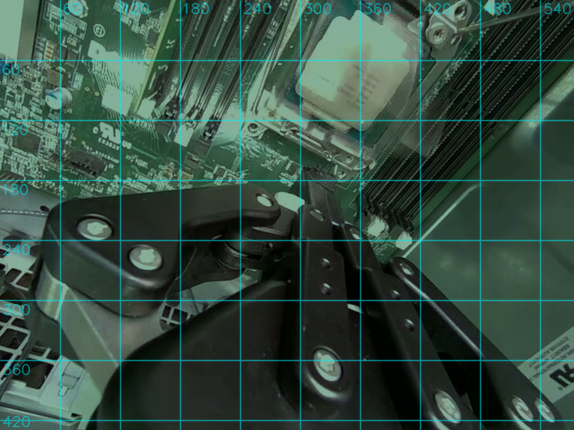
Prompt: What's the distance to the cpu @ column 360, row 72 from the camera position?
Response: Approximately 163 mm

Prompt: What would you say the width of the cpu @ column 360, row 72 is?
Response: Approximately 43 mm

